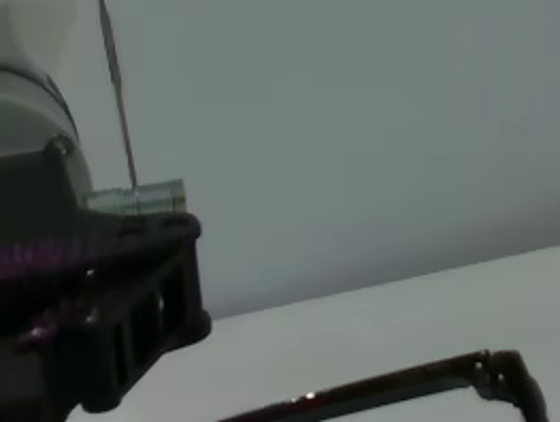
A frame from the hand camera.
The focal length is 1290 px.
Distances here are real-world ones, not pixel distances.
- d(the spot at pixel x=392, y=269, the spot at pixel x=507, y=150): 4.3 inches.
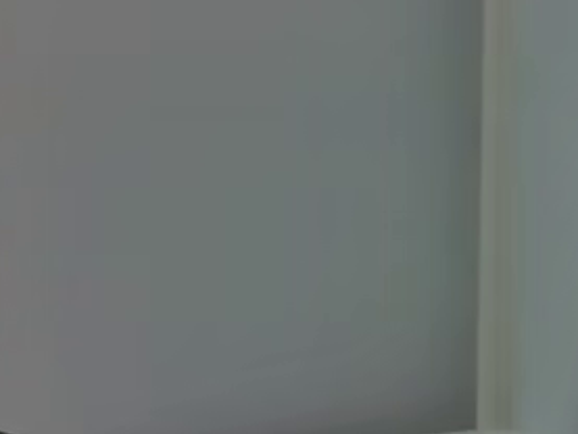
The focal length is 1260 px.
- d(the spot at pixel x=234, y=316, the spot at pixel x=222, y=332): 0.6 inches.
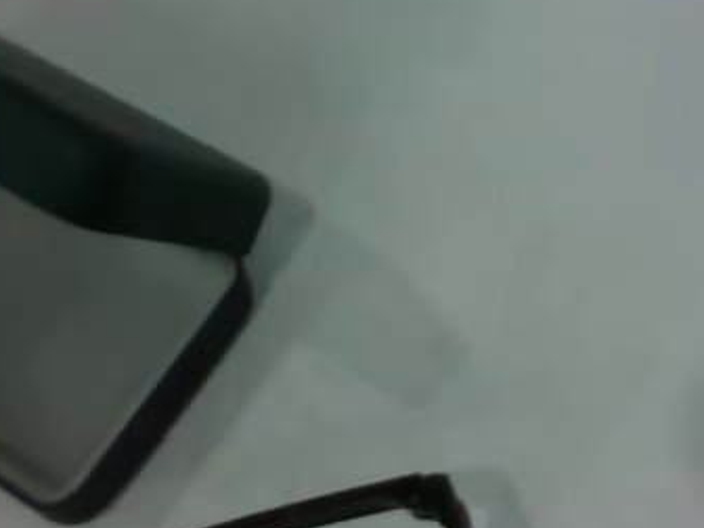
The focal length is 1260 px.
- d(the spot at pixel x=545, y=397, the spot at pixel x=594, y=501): 1.0 inches.
